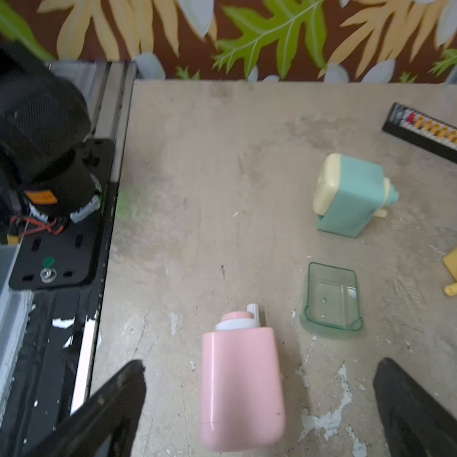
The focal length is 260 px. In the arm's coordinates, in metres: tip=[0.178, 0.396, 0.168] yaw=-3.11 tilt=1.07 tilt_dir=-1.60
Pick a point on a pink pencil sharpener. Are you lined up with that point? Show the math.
Pink pencil sharpener: at (240, 383)
Where the gripper would land if lowered straight down: (243, 392)
Error right in the image ≈ -0.002 m
Error up in the image ≈ 0.004 m
Image right, in the arm's axes = (cos(yaw), sin(yaw)) = (cos(-3.11), sin(-3.11)) = (-1.000, -0.032)
Image up, in the arm's axes = (-sin(yaw), cos(yaw)) = (0.032, -1.000)
Move = error right · image right + error up · image up = -0.002 · (-1.000, -0.032) + 0.004 · (0.032, -1.000) = (0.002, -0.004) m
New position = tip + move = (0.178, 0.396) + (0.002, -0.004) = (0.180, 0.392) m
Distance to move = √(0.002² + (-0.004)²) = 0.004 m
Lined up (within 0.02 m)? 0.004 < 0.02, so yes
